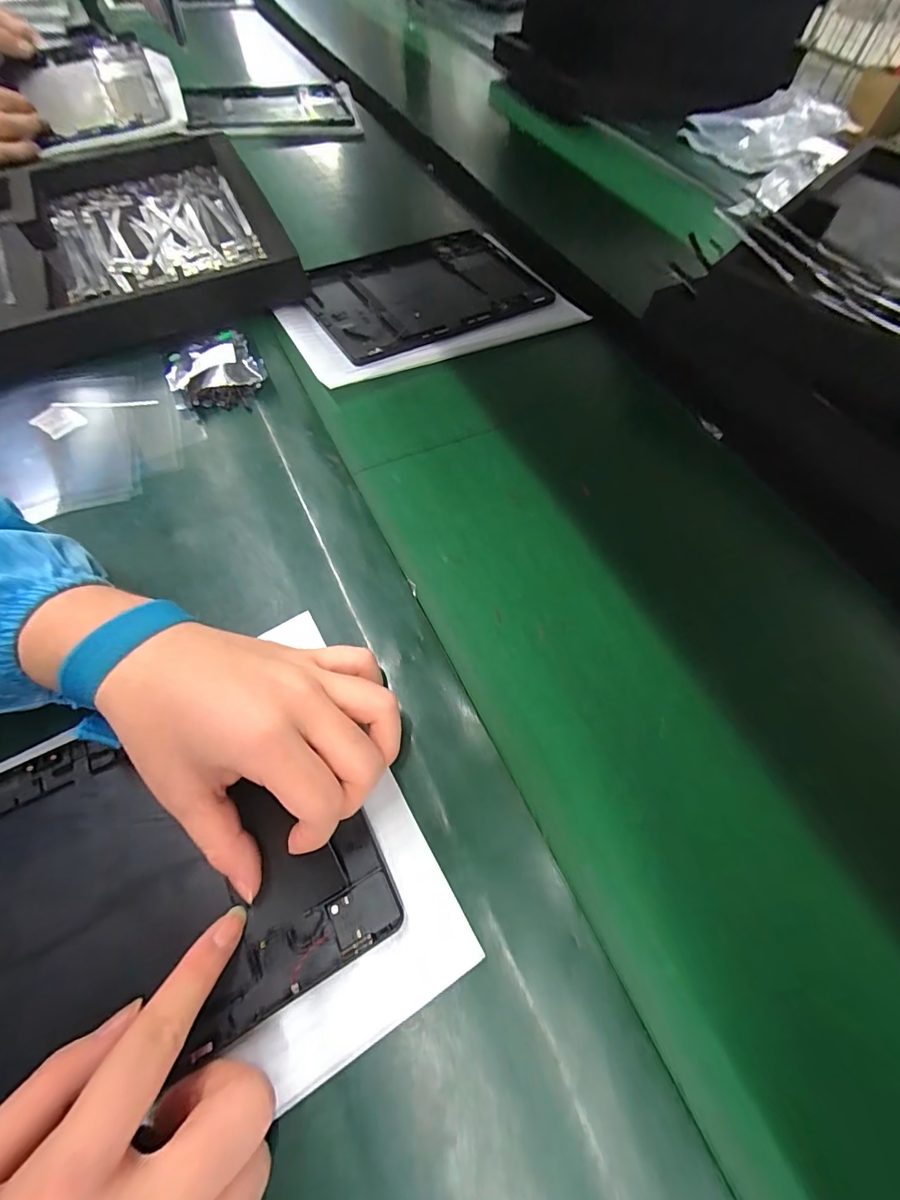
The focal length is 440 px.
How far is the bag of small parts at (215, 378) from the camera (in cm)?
37.4
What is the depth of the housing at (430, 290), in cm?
46.2
